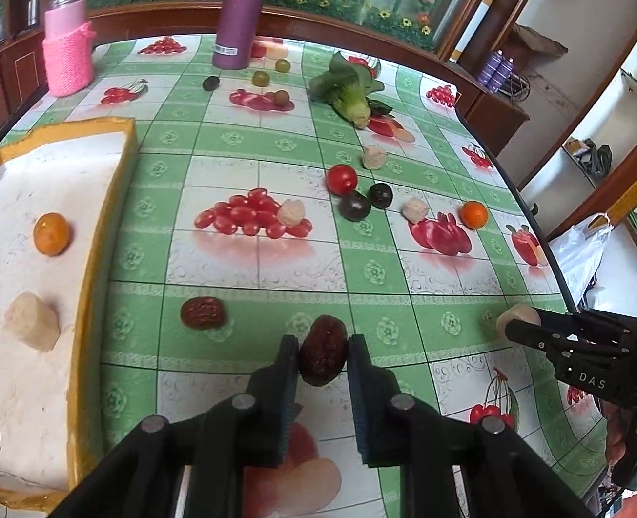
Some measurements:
What distance is the dark red date located at <321, 356> from the camera at? Use cm.
11.2 cm.
For this image, is the surface at <497, 107> less than 300 cm away from the camera? Write 1 for yes and 0 for no.
1
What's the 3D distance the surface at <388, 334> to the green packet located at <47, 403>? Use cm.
I can't answer that: there isn't a green packet in the photo.
Check whether the surface at <174, 285> lies at a greater depth than the surface at <242, 42>. Write 1 for yes and 0 for no.
0
